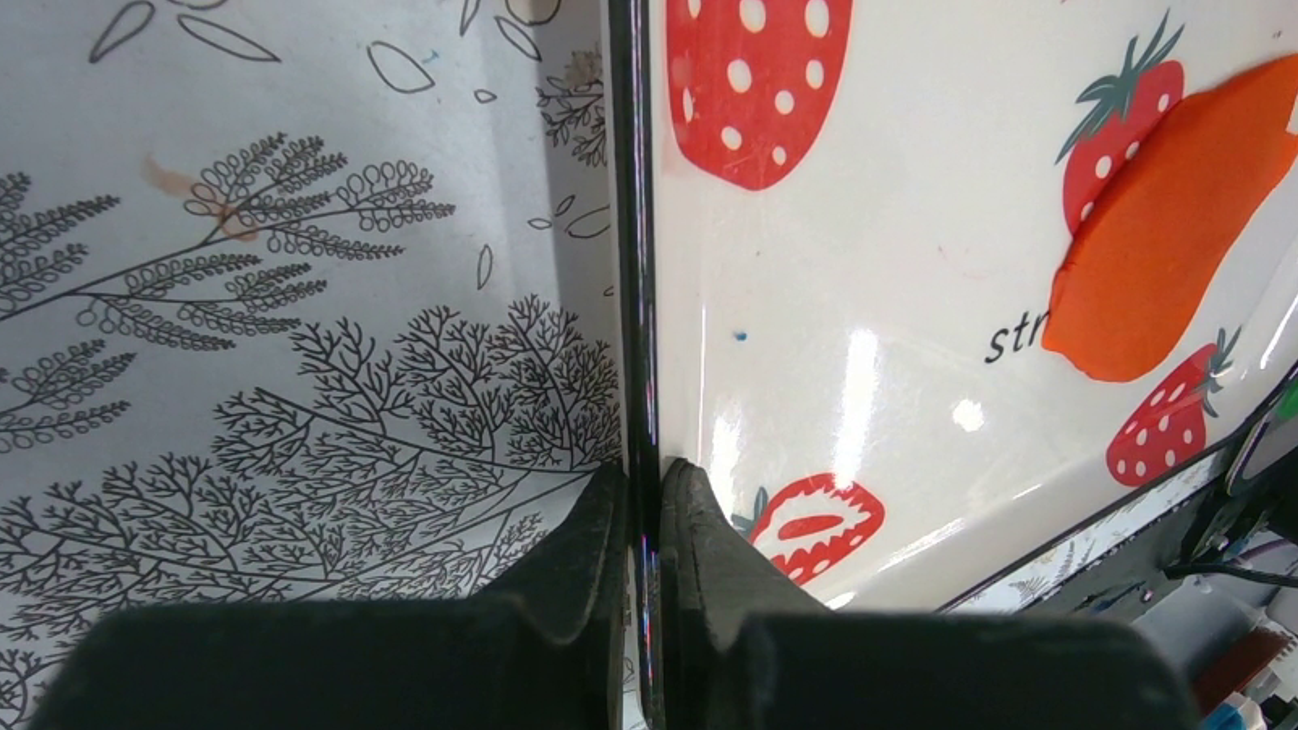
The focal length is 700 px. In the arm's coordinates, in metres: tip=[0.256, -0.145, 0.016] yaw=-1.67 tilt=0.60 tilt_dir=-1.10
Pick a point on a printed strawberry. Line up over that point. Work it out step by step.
Printed strawberry: pixel (753, 47)
Where the gripper would land: (639, 465)
Error right in the image: about 0.021 m
Error up in the image: about 0.082 m
Image right, in the arm's axes = (cos(yaw), sin(yaw)) = (cos(-1.67), sin(-1.67)) = (-0.099, -0.995)
Image up, in the arm's axes = (-sin(yaw), cos(yaw)) = (0.995, -0.099)
Move = error right * image right + error up * image up = 0.021 * (-0.099, -0.995) + 0.082 * (0.995, -0.099) = (0.080, -0.029) m
New position = tip + move = (0.256, -0.145) + (0.080, -0.029) = (0.336, -0.174) m
Distance to move = sqrt(0.080^2 + (-0.029)^2) = 0.085 m
Already lined up (within 0.02 m)? 0.085 >= 0.02, so no
